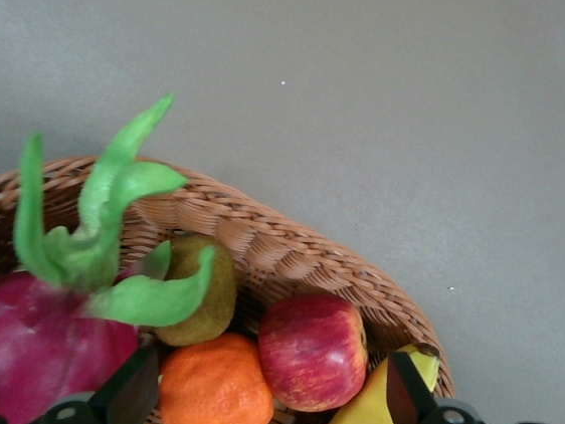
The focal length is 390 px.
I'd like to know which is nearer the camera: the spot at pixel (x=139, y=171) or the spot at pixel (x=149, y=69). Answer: the spot at pixel (x=139, y=171)
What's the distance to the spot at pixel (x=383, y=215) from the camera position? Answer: 12.0 in
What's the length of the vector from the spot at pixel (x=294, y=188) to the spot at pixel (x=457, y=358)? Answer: 7.8 in
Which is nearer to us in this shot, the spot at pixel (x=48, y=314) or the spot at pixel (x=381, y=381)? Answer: the spot at pixel (x=48, y=314)
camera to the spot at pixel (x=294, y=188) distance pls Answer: 11.5 in
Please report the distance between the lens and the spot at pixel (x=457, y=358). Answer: 12.4 in
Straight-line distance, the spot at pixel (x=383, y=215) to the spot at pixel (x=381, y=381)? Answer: 4.9 in
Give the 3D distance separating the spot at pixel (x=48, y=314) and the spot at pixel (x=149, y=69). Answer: 7.0 in
